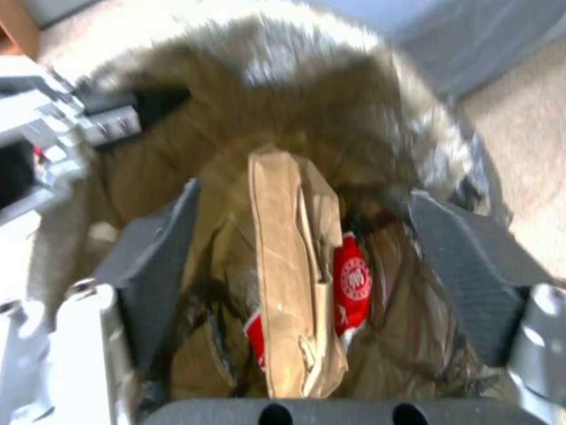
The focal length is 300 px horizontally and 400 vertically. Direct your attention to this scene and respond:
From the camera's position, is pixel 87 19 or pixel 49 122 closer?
pixel 49 122

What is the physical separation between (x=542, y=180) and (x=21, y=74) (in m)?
0.81

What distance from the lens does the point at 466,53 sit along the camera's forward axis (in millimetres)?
548

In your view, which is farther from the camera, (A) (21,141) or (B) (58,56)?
(B) (58,56)

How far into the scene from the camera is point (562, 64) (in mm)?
726

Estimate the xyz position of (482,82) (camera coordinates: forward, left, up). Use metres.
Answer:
(0.604, -0.409, 0.199)

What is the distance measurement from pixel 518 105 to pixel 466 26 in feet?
1.01

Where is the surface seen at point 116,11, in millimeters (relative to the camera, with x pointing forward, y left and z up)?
(1430, 799, 720)

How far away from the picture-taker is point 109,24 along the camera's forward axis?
1378 millimetres

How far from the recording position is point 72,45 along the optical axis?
1.36 m

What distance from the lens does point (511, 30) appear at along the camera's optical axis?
1.821 ft

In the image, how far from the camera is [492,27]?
1.765 ft

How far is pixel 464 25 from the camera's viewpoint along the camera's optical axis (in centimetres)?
51.5

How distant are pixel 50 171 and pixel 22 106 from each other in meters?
0.03

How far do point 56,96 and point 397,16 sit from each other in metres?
0.50

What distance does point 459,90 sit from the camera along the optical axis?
0.59 metres

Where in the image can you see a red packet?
(351, 283)

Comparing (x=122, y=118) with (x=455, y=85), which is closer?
(x=122, y=118)
